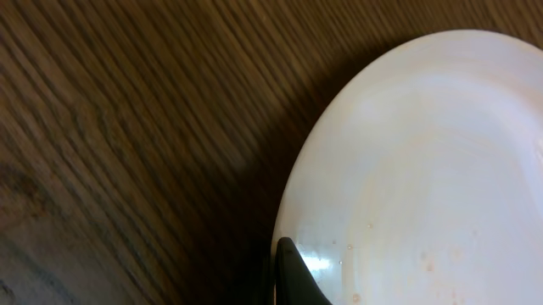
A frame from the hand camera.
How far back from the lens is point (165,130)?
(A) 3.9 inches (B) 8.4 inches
A
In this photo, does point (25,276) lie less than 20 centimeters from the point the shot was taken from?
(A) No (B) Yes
B
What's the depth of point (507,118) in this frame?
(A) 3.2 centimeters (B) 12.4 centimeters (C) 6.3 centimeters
B
